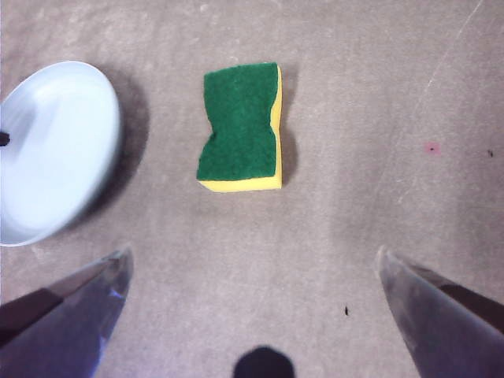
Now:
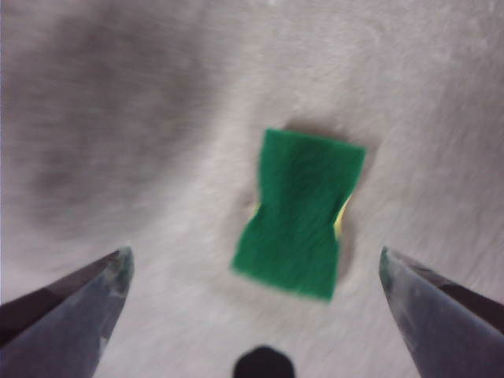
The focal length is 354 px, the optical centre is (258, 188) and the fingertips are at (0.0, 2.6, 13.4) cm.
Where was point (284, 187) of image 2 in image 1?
[225, 110]
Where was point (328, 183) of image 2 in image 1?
[257, 94]
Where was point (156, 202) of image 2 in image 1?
[138, 165]
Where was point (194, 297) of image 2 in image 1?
[182, 224]
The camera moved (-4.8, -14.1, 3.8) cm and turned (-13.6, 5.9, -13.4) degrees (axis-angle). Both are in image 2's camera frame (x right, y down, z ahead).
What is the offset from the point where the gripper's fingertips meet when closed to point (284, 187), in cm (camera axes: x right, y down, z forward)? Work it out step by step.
In image 1: (225, 110)
Lens distortion: small
With the camera's turn undone = (225, 110) rotated by (13.6, -5.9, 13.4) degrees = (215, 3)
Disparity in y = 3 - 187 = -184 px
Pixels from centre = 3 - 188 = -185 px
Depth = (focal length * move down - pixels from centre * move ahead) / disparity = (354 * (-14.1) - (-185) * 3.8) / (-184) = (-4991.4 - (-703)) / (-184) = -4288.4 / (-184) = 23.3 cm
Right of the camera = (x - centre x) * depth / focal length = (284 - 258) * 23.3 / 354 = 1.7 cm
Down from the camera = (y - centre y) * depth / focal length = (187 - 188) * 23.3 / 354 = -0.1 cm
From the fingertips = (right, down, depth) - fingertips = (1.7, -0.1, 23.3) - (0.0, 2.6, 13.4) = (1.7, -2.7, 9.9) cm
If I closed now, would that point be between the fingertips? no
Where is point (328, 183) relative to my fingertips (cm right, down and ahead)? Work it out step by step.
In image 1: (257, 94)
Lens distortion: small
With the camera's turn undone = (257, 94) rotated by (13.6, -5.9, 13.4) degrees = (253, -5)
Disparity in y = -5 - 183 = -188 px
Pixels from centre = -5 - 188 = -193 px
Depth = (focal length * move down - pixels from centre * move ahead) / disparity = (354 * (-14.1) - (-193) * 3.8) / (-188) = (-4991.4 - (-733.4)) / (-188) = -4258 / (-188) = 22.6 cm
Right of the camera = (x - centre x) * depth / focal length = (328 - 258) * 22.6 / 354 = 4.5 cm
Down from the camera = (y - centre y) * depth / focal length = (183 - 188) * 22.6 / 354 = -0.3 cm
From the fingertips = (right, down, depth) - fingertips = (4.5, -0.3, 22.6) - (0.0, 2.6, 13.4) = (4.5, -2.9, 9.2) cm
If I closed now, would that point be between the fingertips? no
